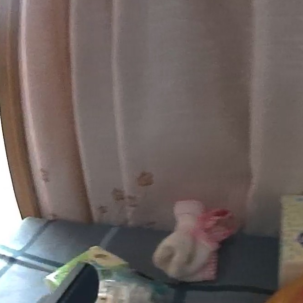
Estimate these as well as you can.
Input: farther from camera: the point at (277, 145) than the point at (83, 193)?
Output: Nope.
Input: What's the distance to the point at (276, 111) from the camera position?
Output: It's roughly 25.8 cm from the lens.
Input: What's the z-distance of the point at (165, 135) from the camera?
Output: 29.4 cm, roughly.
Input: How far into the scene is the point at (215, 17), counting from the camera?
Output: Roughly 24.9 cm.
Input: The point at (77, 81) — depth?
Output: Roughly 29.1 cm.
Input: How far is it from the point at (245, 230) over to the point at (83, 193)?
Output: I get 20.9 cm.
